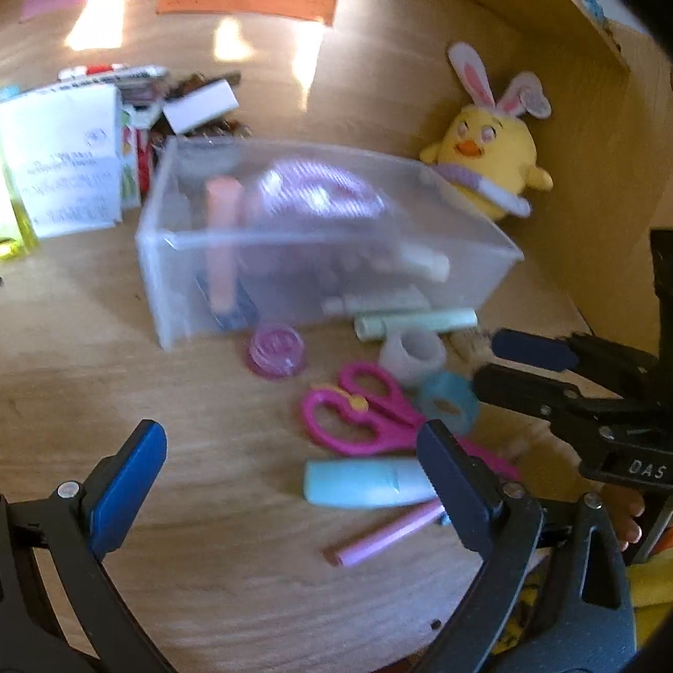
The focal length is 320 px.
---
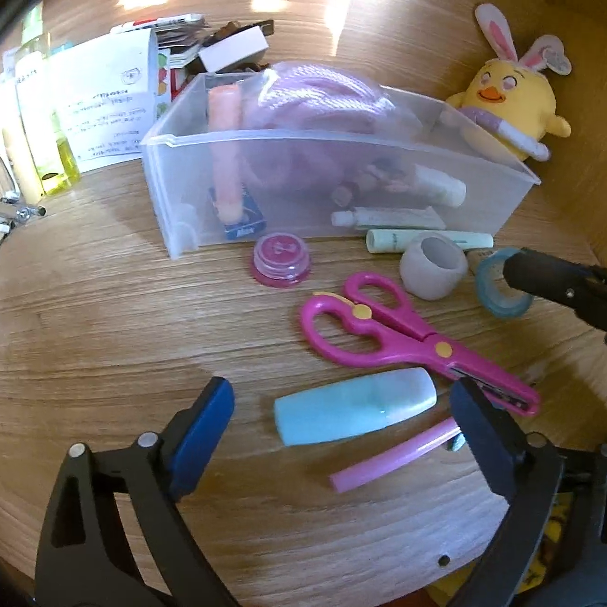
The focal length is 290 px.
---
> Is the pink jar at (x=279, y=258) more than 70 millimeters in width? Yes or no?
no
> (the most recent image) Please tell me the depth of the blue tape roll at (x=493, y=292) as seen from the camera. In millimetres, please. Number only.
149
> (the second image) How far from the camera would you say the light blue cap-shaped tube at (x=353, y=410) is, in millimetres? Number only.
111
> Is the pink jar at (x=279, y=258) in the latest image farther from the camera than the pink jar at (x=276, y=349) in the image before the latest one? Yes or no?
no
